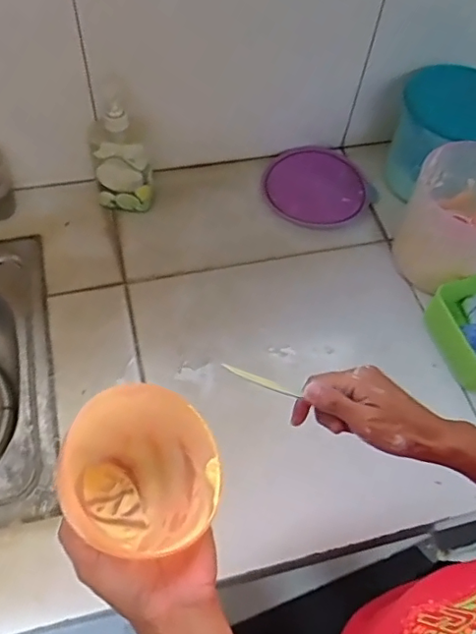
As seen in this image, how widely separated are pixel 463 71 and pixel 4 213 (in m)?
0.71

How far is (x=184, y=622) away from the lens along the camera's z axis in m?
0.36

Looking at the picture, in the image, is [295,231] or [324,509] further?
[295,231]

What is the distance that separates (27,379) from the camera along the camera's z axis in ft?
2.31

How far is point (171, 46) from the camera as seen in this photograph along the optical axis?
2.958ft

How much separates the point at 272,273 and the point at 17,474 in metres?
0.43

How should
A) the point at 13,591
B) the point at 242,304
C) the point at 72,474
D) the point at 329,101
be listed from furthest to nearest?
the point at 329,101
the point at 242,304
the point at 13,591
the point at 72,474

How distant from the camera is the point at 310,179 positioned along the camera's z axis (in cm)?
86.6

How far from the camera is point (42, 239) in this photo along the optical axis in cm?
81.0

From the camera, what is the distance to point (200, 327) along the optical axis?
761 mm

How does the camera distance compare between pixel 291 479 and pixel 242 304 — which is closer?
pixel 291 479

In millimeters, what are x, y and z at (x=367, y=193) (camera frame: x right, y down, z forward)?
(205, -197, 875)

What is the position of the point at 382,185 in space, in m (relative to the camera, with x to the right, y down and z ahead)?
(0.233, -0.214, 0.892)

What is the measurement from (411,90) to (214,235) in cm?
34.8

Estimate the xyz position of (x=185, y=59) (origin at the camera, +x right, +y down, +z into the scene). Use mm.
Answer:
(-89, -433, 922)

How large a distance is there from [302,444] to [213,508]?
33.2cm

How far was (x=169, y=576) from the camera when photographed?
373 millimetres

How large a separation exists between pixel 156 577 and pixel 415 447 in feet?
0.77

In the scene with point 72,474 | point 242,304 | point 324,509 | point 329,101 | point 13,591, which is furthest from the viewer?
point 329,101

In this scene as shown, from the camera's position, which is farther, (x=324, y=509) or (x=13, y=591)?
(x=324, y=509)

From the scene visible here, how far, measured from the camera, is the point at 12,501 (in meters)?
0.61

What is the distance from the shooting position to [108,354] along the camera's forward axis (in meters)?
0.72

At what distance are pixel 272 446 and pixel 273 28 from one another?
2.062 ft
